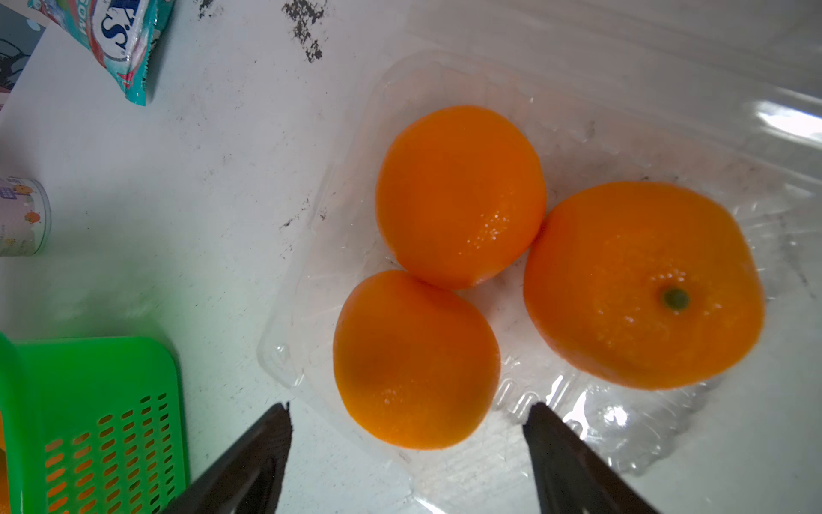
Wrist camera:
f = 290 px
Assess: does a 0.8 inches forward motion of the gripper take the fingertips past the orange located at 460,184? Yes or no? No
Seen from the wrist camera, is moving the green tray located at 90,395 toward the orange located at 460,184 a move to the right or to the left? Right
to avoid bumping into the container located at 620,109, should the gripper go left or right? Left
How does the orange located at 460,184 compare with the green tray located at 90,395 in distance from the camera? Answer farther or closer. Closer
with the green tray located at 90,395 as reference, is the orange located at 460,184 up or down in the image Up
